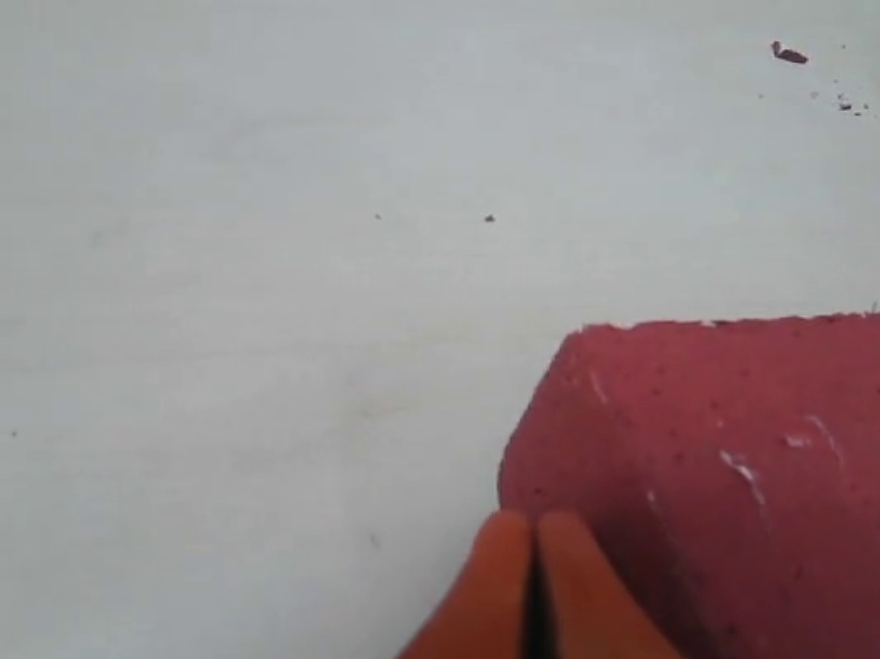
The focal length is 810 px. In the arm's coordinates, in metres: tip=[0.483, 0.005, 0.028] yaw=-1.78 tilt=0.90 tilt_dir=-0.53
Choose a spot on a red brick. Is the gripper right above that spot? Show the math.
Red brick: at (819, 496)
Spot straight below the gripper: (442, 627)
Gap right in the image ≈ 0.031 m
Gap up in the image ≈ 0.008 m
Image right, in the arm's axes = (cos(yaw), sin(yaw)) = (cos(-1.78), sin(-1.78)) = (-0.208, -0.978)
Image up, in the arm's axes = (-sin(yaw), cos(yaw)) = (0.978, -0.208)
Move = gap right * image right + gap up * image up = 0.031 * (-0.208, -0.978) + 0.008 * (0.978, -0.208) = (0.001, -0.032) m
Goal = tip + move = (0.483, 0.005) + (0.001, -0.032) = (0.484, -0.027) m
Distance to move = sqrt(0.001^2 + (-0.032)^2) = 0.032 m
Lined up (within 0.02 m)? 0.032 >= 0.02, so no
